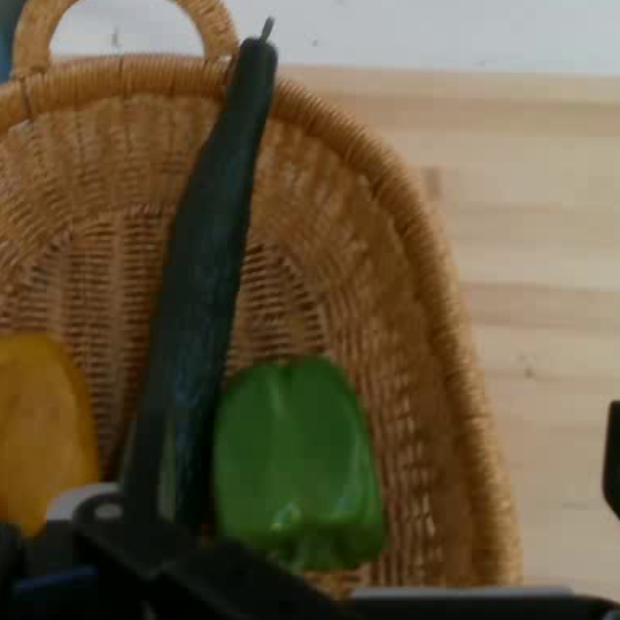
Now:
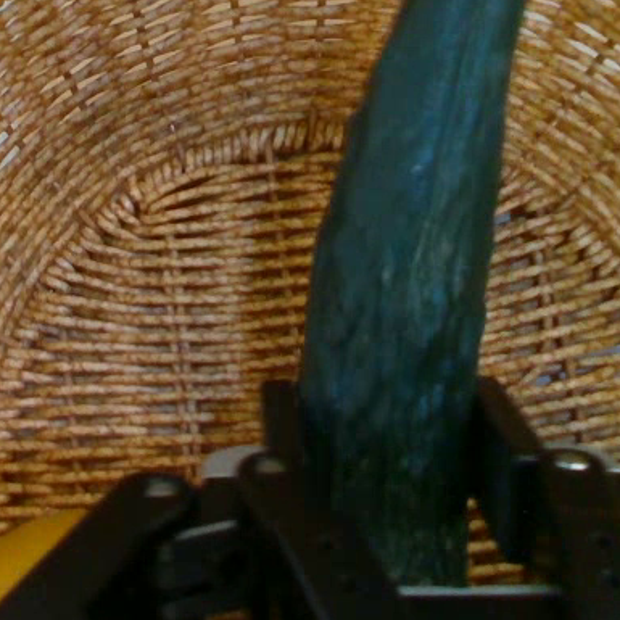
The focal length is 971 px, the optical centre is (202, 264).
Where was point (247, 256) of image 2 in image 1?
[124, 260]
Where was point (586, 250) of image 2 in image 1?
[289, 267]
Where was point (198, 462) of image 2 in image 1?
[87, 353]
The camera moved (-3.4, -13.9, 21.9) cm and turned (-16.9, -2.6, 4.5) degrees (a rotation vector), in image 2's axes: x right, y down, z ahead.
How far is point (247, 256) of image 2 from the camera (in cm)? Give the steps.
In image 1: (124, 260)
Lens distortion: small
Corrected for the turn = (124, 260) rotated by (16.9, 2.6, -4.5) degrees = (154, -30)
Shift in y = -30 - 256 = -286 px
Pixels from centre = -30 - 264 = -294 px
Depth = (focal length * move down - pixels from centre * move ahead) / shift = (971 * (-13.9) - (-294) * 21.9) / (-286) = (-13496.9 - (-6438.6)) / (-286) = -7058.3 / (-286) = 24.7 cm
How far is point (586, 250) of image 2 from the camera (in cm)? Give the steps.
In image 1: (289, 267)
Lens distortion: small
Corrected for the turn = (289, 267) rotated by (16.9, 2.6, -4.5) degrees = (327, -37)
Shift in y = -37 - 250 = -287 px
Pixels from centre = -37 - 264 = -301 px
Depth = (focal length * move down - pixels from centre * move ahead) / shift = (971 * (-13.9) - (-301) * 21.9) / (-287) = (-13496.9 - (-6591.9)) / (-287) = -6905 / (-287) = 24.1 cm
